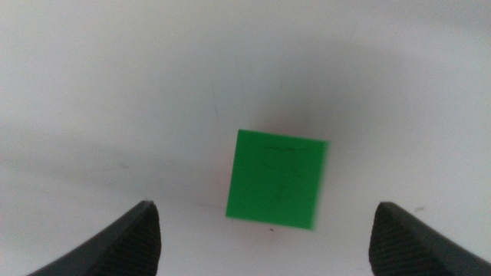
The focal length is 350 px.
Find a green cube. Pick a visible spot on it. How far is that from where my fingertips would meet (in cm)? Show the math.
Where the fingertips would meet: at (265, 229), depth ≈ 11.9 cm
Green cube: at (276, 178), depth ≈ 19.3 cm
Forward = object depth - fingertip depth = 19.3 - 11.9 = 7.4 cm
Right of the fingertips ≈ 1.1 cm
Down from the fingertips ≈ -0.9 cm
Total distance = sqrt(forward^2 + right^2 + down^2) = sqrt(7.4^2 + 1.1^2 + (-0.9)^2) = 7.5 cm
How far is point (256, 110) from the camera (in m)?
0.29
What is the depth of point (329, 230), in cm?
28.2
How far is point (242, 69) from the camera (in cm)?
29.1
